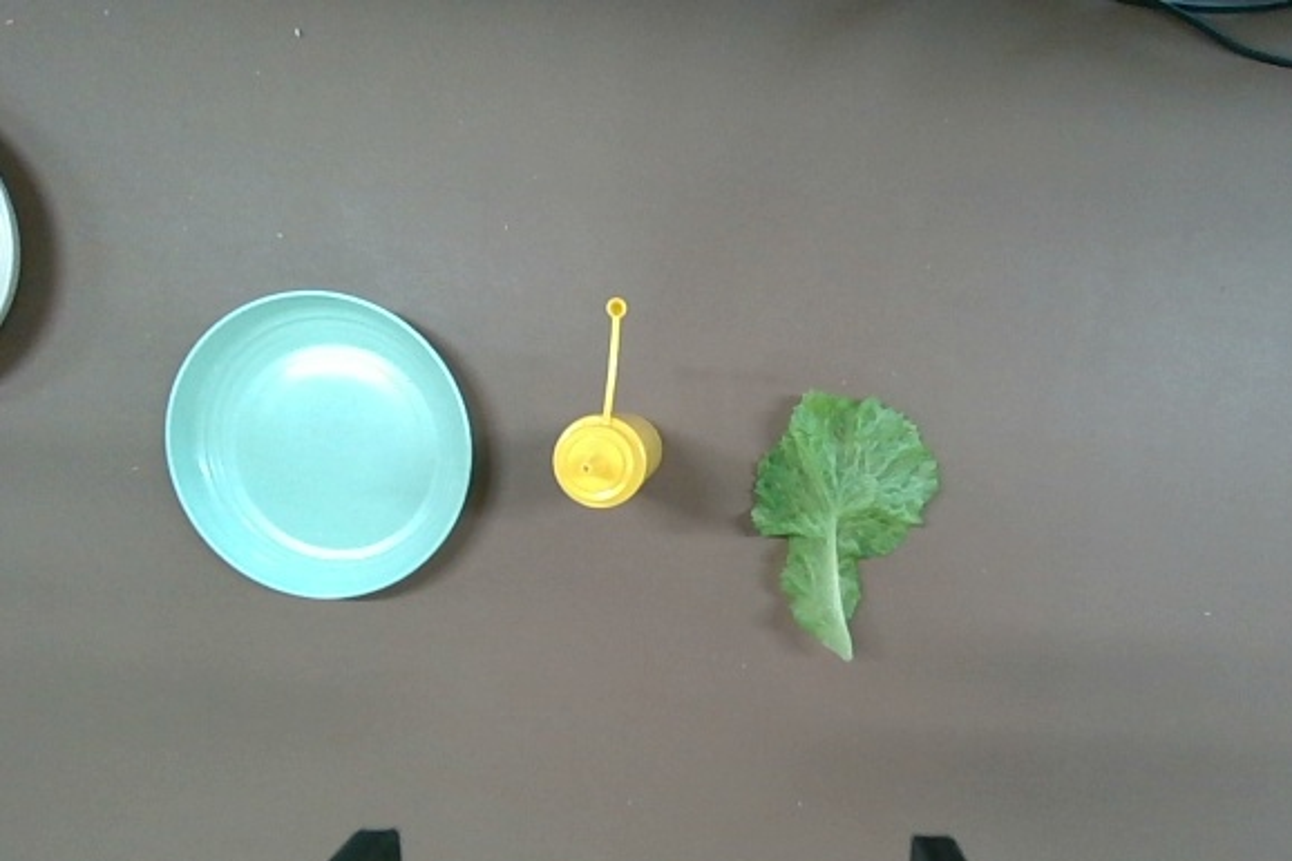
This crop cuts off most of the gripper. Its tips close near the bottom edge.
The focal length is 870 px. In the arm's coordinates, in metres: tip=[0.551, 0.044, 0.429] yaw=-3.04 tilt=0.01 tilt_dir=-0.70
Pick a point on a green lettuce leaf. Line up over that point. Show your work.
Green lettuce leaf: at (846, 479)
Going straight down, the gripper lands at: (702, 558)
Error right in the picture ≈ 0.095 m
Error up in the picture ≈ 0.053 m
Picture right, in the arm's axes = (cos(yaw), sin(yaw)) = (cos(-3.04), sin(-3.04)) = (-0.995, -0.101)
Picture up, in the arm's axes = (-sin(yaw), cos(yaw)) = (0.101, -0.995)
Move = error right × picture right + error up × picture up = 0.095 × (-0.995, -0.101) + 0.053 × (0.101, -0.995) = (-0.089, -0.062) m
Target = tip + move = (0.551, 0.044) + (-0.089, -0.062) = (0.462, -0.018) m
Distance to move = √((-0.089)² + (-0.062)²) = 0.108 m
Lined up to begin with (within 0.02 m)? 0.108 ≥ 0.02, so no
